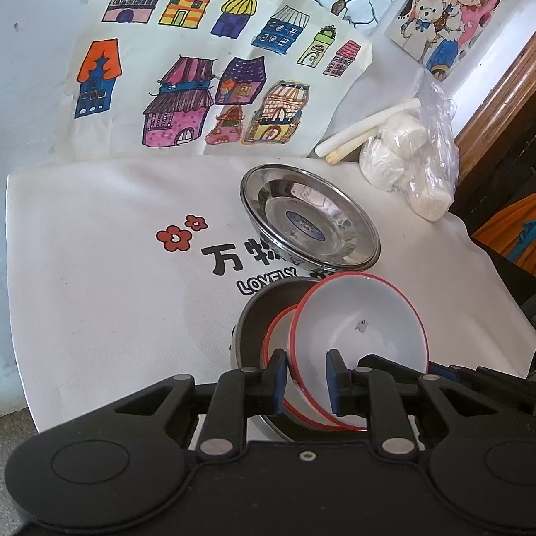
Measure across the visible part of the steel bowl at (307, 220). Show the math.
True size ~ 16.0 cm
Edges: (245, 174), (369, 267)
Size in the image = sqrt((369 - 245)**2 + (267 - 174)**2) = 155 px
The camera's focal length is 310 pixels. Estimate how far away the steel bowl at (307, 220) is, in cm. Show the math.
Distance = focal length * true size / size in the image = 310 * 16.0 / 155 = 32.0 cm
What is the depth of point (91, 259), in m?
0.197
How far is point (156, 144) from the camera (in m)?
0.300
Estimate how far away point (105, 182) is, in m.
0.246
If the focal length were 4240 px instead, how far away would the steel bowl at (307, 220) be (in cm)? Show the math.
Distance = focal length * true size / size in the image = 4240 * 16.0 / 155 = 437.7 cm
